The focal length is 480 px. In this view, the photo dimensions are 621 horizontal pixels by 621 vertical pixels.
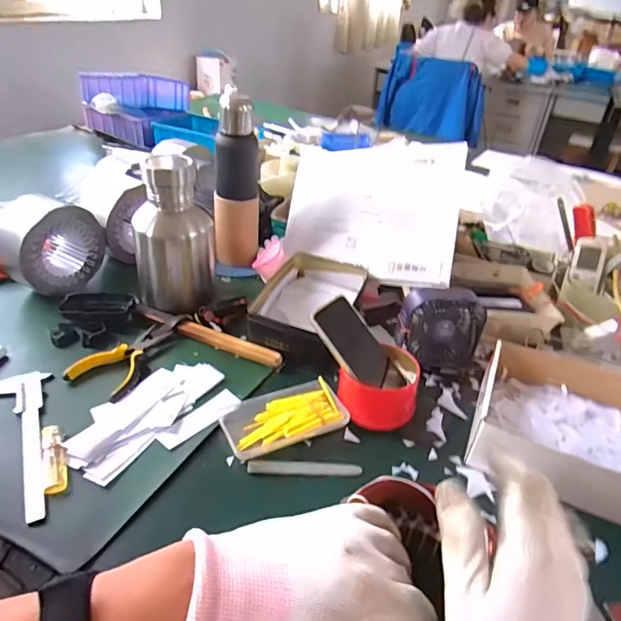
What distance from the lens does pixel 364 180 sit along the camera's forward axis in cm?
87.2

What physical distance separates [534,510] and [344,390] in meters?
0.352

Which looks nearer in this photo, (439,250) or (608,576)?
(608,576)

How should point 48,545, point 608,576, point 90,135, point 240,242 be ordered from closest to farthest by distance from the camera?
point 48,545 < point 608,576 < point 240,242 < point 90,135

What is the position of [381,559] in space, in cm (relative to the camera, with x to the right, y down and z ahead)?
(4.4, 15.5, 30.0)

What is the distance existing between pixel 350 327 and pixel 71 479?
0.371 metres

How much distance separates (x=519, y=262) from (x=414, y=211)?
0.980 feet

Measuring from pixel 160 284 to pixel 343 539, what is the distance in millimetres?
565

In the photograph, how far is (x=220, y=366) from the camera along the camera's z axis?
694 millimetres

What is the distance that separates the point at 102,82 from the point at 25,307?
3.184ft

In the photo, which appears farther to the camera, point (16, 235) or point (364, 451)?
point (16, 235)

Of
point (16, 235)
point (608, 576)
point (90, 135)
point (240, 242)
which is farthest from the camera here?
point (90, 135)

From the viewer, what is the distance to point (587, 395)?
65.1cm

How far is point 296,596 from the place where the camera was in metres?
0.263

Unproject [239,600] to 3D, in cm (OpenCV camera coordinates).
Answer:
(-3.8, 15.8, 26.1)

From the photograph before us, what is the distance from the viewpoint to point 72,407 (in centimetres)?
59.8

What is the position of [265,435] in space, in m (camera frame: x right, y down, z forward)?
(-0.054, 0.151, 0.579)

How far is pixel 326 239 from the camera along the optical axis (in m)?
0.884

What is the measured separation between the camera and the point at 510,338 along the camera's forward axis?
78.7 cm

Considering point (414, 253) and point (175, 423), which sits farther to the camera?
point (414, 253)

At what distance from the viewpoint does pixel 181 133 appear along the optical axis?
4.905ft

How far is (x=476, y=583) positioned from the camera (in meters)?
0.268

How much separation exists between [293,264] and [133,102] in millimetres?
934
